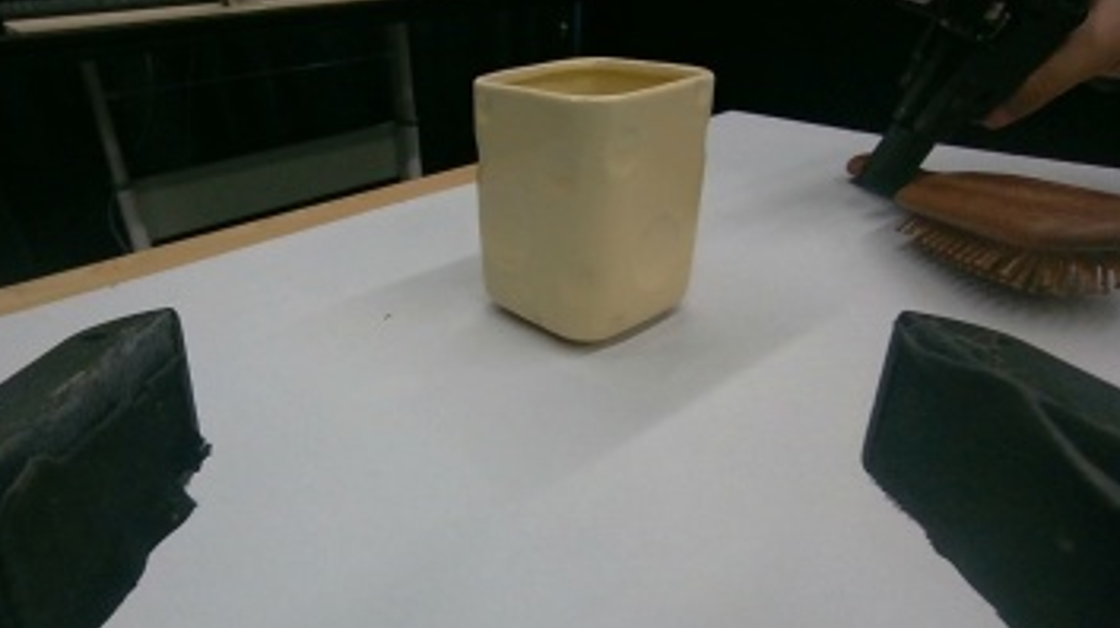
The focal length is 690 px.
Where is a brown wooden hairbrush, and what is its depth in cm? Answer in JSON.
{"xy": [1032, 220], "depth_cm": 32.0}
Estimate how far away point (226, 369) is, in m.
0.315
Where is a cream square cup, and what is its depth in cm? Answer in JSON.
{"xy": [591, 195], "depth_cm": 27.3}
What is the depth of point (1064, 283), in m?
0.321
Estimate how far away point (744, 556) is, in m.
0.209
